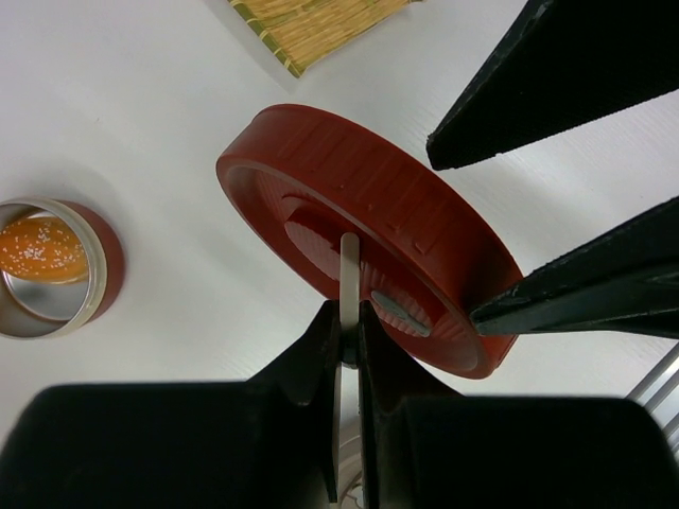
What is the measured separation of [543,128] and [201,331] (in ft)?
1.13

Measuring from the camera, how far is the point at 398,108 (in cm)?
36.4

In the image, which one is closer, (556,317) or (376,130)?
(556,317)

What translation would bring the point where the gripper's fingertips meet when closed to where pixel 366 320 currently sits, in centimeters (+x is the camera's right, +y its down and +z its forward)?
(0.5, 0.0, -3.1)

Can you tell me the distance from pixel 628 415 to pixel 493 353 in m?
0.09

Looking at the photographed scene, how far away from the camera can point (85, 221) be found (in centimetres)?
32.9

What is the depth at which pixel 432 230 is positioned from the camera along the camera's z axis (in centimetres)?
9.1

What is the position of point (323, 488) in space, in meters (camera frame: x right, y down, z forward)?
(-0.004, 0.040, 0.071)

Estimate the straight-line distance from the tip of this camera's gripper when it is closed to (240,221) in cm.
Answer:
24.6

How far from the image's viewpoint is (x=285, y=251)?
0.20 meters

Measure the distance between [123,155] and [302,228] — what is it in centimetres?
28.6

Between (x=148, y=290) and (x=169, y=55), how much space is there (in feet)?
0.68

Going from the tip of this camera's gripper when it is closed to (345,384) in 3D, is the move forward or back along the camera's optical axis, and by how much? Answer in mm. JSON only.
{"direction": "back", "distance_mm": 58}

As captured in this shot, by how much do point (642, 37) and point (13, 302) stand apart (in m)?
0.45

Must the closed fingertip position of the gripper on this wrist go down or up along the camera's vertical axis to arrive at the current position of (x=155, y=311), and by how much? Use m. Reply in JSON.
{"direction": "down", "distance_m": 0.032}

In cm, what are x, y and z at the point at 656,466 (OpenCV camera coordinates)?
(2.3, 1.6, 3.0)

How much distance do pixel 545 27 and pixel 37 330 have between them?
0.41 m

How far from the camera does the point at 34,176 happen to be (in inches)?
14.37

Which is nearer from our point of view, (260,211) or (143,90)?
(260,211)

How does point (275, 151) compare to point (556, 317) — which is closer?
point (556, 317)

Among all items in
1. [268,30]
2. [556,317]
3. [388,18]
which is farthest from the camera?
[388,18]

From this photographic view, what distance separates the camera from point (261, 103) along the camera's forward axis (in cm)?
36.2

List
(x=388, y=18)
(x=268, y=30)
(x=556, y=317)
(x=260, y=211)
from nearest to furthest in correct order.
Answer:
1. (x=556, y=317)
2. (x=260, y=211)
3. (x=268, y=30)
4. (x=388, y=18)

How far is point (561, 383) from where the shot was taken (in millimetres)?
390

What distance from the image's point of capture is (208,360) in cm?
38.3

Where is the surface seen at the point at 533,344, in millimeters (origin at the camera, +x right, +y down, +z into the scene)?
(176, 83, 385)

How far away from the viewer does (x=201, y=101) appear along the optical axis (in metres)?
0.36
